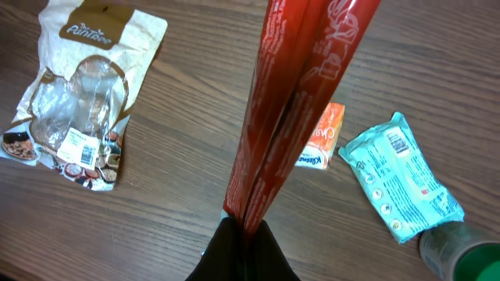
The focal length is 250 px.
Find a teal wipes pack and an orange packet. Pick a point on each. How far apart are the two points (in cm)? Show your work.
Teal wipes pack: at (398, 176), depth ≈ 26.8 cm
Orange packet: at (322, 147), depth ≈ 26.9 cm
Gap in the image plane ≈ 8.7 cm
Depth gap = 26.9 - 26.8 = 0.1 cm
Total distance = √(gap in the image plane² + depth gap²) = √(8.7² + 0.1²) = 8.7 cm
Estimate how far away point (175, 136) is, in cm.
31.7
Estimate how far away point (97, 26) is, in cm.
30.0
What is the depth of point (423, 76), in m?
0.274
